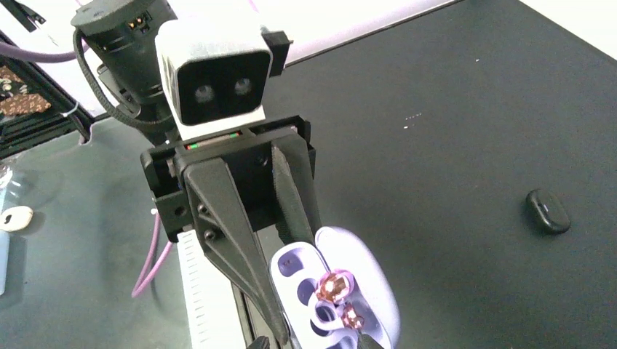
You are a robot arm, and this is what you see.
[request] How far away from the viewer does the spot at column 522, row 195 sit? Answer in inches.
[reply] 18.2 inches.
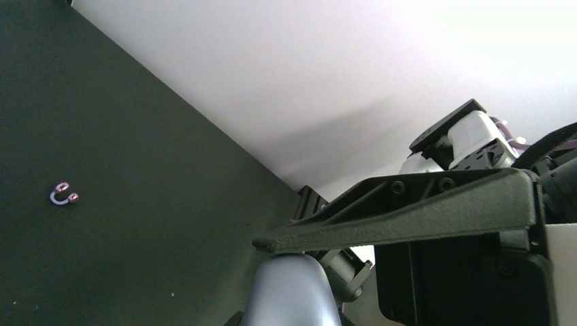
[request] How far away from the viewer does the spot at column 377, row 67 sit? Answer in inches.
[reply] 23.1 inches.
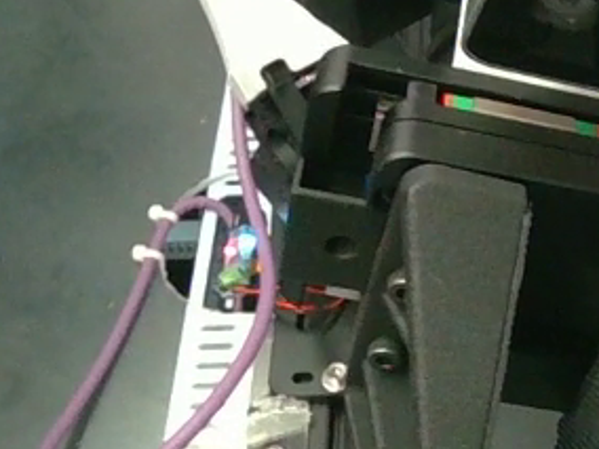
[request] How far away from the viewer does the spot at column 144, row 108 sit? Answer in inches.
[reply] 24.1 inches.
